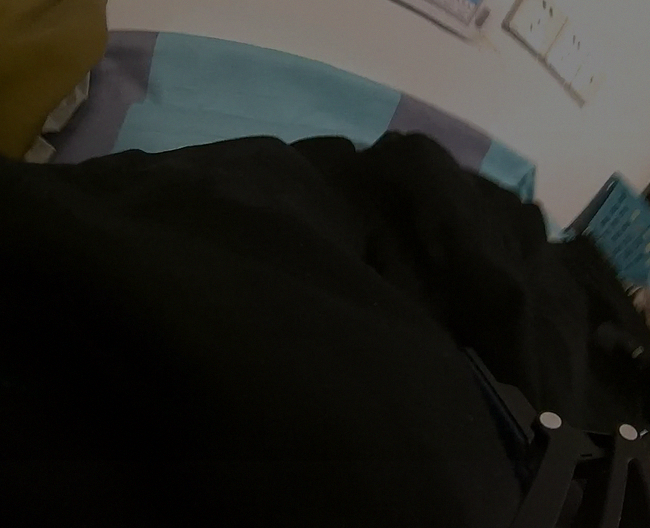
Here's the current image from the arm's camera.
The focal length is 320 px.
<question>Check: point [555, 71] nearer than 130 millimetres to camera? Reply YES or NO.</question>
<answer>NO</answer>
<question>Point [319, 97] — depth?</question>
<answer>271 millimetres</answer>
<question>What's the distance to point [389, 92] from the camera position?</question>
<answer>288 millimetres</answer>
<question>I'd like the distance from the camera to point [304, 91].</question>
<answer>263 millimetres</answer>
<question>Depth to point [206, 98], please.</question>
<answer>234 millimetres</answer>
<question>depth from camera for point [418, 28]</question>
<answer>245 millimetres</answer>
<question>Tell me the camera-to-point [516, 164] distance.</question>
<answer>408 millimetres</answer>
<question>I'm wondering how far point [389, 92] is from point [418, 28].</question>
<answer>79 millimetres</answer>
